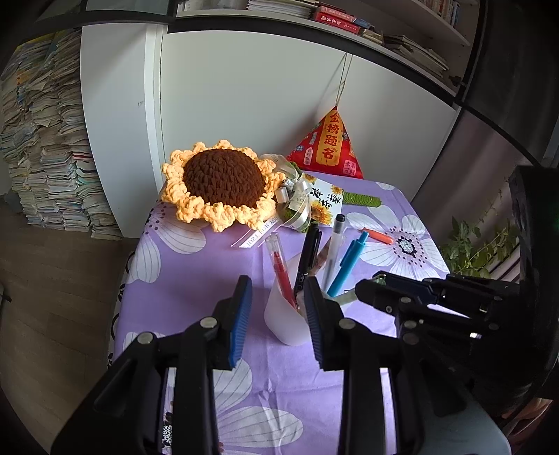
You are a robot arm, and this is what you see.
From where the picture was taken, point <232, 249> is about 30.1 cm away.
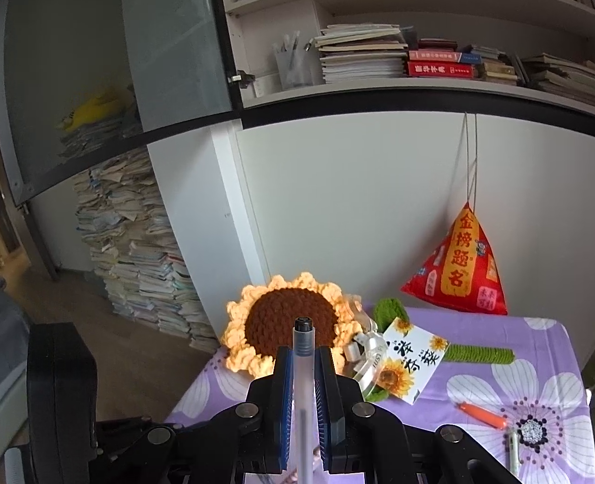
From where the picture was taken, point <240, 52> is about 59.2 cm away.
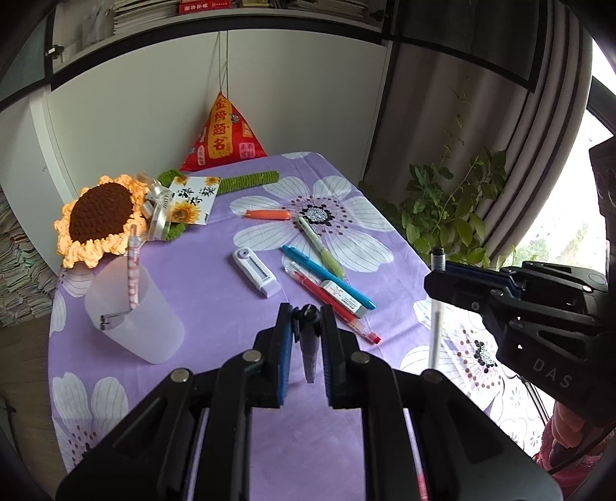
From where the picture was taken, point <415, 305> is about 27.5 cm away.
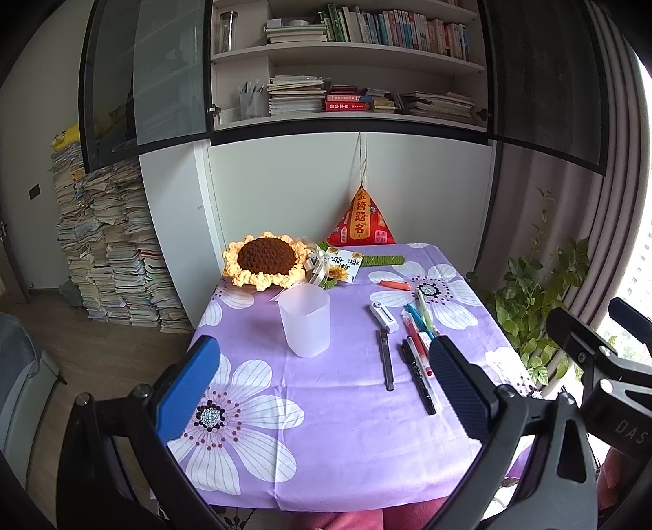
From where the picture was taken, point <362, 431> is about 26.8 cm away.
